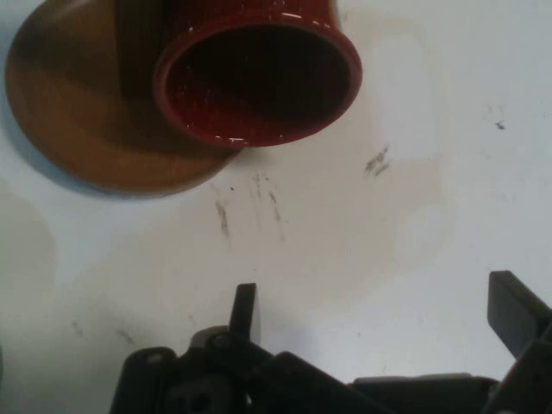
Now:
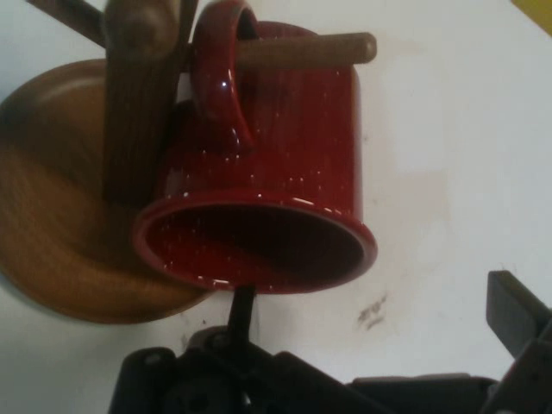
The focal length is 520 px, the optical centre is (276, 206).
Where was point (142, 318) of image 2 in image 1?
[177, 187]
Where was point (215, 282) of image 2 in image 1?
[232, 140]
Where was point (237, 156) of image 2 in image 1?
out of view
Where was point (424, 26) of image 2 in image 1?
out of view
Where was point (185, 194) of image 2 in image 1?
[190, 29]
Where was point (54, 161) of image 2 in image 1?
[74, 70]
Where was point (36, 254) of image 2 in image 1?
[76, 146]
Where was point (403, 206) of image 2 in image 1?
[391, 69]
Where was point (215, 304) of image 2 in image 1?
[237, 170]
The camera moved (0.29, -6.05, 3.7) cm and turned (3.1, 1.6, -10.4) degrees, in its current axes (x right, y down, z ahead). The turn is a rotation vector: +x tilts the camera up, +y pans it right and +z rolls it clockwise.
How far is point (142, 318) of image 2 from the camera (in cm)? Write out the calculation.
Same point in image 1: (177, 187)
Lens distortion: small
Corrected for the turn = (177, 187) rotated by (-3.1, -1.6, 10.4) degrees = (165, 196)
Shift in y = 196 - 318 = -122 px
Pixels from centre = 196 - 206 = -10 px
Depth = (focal length · move down - pixels from centre · move ahead) / shift = (520 · (-6.05) - (-10) · 3.7) / (-122) = (-3146 - (-37)) / (-122) = -3109 / (-122) = 25.5 cm
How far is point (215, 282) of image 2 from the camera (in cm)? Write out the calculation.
Same point in image 1: (232, 140)
Lens distortion: small
Corrected for the turn = (232, 140) rotated by (-3.1, -1.6, 10.4) degrees = (228, 160)
Shift in y = 160 - 282 = -122 px
Pixels from centre = 160 - 206 = -46 px
Depth = (focal length · move down - pixels from centre · move ahead) / shift = (520 · (-6.05) - (-46) · 3.7) / (-122) = (-3146 - (-170.2)) / (-122) = -2975.8 / (-122) = 24.4 cm
